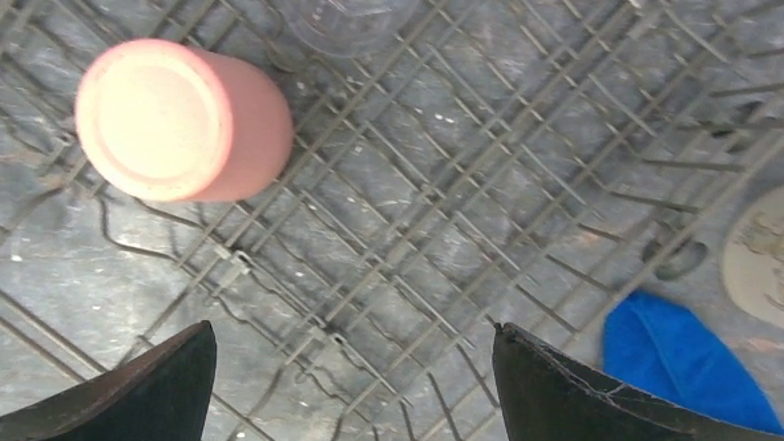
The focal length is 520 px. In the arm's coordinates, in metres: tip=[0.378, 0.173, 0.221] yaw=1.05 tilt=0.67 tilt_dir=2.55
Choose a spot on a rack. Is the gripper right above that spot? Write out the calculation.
Rack: at (465, 227)
Spot straight below the gripper: (338, 240)
Offset right in the picture ≈ 0.086 m
Offset up in the picture ≈ 0.008 m
Picture right, in the arm's axes = (cos(yaw), sin(yaw)) = (cos(1.05), sin(1.05)) = (0.498, 0.867)
Picture up, in the arm's axes = (-sin(yaw), cos(yaw)) = (-0.867, 0.498)
Move = offset right · picture right + offset up · picture up = 0.086 · (0.498, 0.867) + 0.008 · (-0.867, 0.498) = (0.036, 0.079) m
Goal = tip + move = (0.378, 0.173) + (0.036, 0.079) = (0.414, 0.252) m
Distance to move = √(0.036² + 0.079²) = 0.087 m
Lined up (within 0.02 m)? 0.087 ≥ 0.02, so no
